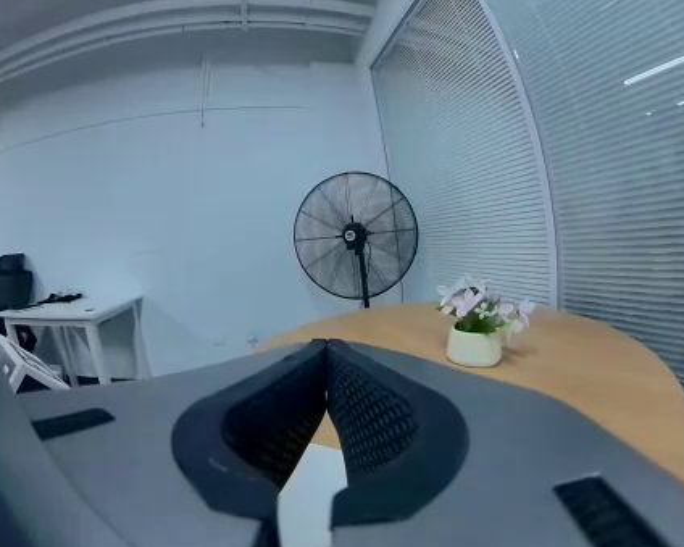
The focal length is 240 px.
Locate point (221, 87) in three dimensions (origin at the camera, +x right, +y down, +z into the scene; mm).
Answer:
(-976, -1458, 1458)

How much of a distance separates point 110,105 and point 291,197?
1.776 meters

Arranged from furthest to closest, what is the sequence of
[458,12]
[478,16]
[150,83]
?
[150,83] → [458,12] → [478,16]

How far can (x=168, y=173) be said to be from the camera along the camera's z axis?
4.745ft

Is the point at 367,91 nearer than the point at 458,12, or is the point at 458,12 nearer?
the point at 458,12

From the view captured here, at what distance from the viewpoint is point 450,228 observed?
1.199 m

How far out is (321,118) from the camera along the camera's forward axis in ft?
5.648

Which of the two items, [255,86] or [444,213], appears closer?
[444,213]

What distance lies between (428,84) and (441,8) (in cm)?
43.3

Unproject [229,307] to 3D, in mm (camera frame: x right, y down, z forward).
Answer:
(-812, 270, 1710)

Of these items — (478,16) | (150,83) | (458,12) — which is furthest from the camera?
(150,83)

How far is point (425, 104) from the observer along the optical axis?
3.701 feet

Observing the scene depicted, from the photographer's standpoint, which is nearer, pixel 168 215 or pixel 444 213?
pixel 444 213

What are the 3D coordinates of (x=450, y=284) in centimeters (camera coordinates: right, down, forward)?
(58.3, 7.4, 127.8)

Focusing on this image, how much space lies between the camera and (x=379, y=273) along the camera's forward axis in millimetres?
1501

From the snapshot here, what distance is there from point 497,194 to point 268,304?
158.9 cm

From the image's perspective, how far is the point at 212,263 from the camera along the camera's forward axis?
1.633 m

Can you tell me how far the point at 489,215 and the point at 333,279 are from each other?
951 mm

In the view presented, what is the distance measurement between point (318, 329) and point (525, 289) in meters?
0.804

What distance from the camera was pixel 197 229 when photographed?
1572 millimetres

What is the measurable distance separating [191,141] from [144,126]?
438 millimetres

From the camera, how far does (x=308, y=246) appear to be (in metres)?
1.489

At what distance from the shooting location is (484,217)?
0.984m
